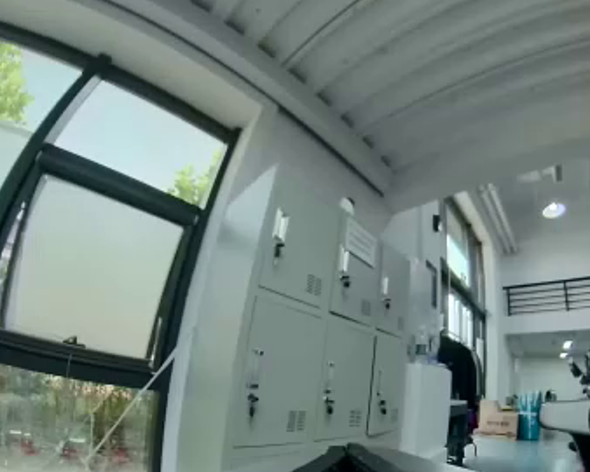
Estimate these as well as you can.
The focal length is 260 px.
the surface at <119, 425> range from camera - 0.94 m
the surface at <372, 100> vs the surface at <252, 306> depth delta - 1.05 m
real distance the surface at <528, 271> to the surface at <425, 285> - 5.73 m
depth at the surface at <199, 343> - 0.89 m
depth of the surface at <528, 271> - 4.93 m
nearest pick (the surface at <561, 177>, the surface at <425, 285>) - The surface at <425, 285>
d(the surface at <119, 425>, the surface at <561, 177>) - 6.60 m
